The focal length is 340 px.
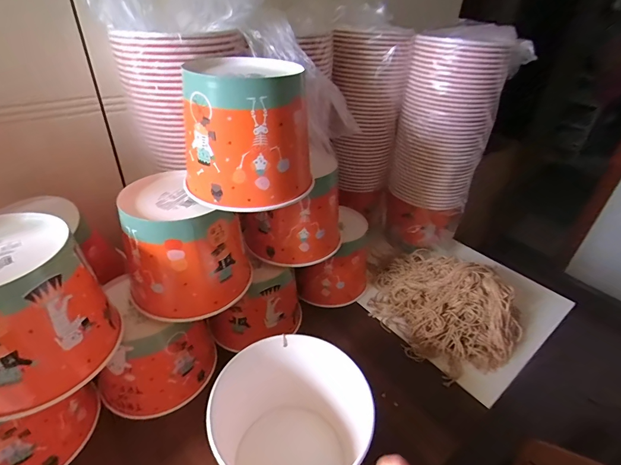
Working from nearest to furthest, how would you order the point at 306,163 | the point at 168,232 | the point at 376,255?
the point at 168,232 < the point at 306,163 < the point at 376,255

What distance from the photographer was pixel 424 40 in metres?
0.592

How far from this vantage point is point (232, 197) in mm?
378

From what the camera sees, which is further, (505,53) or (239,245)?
(505,53)

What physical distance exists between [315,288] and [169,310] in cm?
28.1

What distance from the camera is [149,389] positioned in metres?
0.442

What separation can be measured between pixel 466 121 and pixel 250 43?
42.2 centimetres

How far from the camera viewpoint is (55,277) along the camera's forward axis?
312 mm

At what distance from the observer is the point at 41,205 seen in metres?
0.475

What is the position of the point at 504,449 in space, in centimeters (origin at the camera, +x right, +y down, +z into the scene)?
(42.1, 47.1, 74.6)

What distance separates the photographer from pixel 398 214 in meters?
0.774

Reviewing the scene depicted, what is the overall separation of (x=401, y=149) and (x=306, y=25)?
12.20 inches

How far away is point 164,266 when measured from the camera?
1.282 ft

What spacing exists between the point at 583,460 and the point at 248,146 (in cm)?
94.2

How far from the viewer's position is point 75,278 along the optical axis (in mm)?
334

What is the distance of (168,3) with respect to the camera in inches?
16.48

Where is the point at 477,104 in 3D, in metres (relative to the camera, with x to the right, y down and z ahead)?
(0.307, -0.235, 0.634)

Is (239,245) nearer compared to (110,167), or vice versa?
(239,245)

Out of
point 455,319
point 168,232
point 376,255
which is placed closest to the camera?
point 168,232

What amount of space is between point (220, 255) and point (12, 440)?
11.14 inches

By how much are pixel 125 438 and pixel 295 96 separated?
464 mm

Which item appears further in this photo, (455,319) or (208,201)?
(455,319)

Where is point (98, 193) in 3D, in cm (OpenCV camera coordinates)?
(-37.1, -6.9, 60.5)
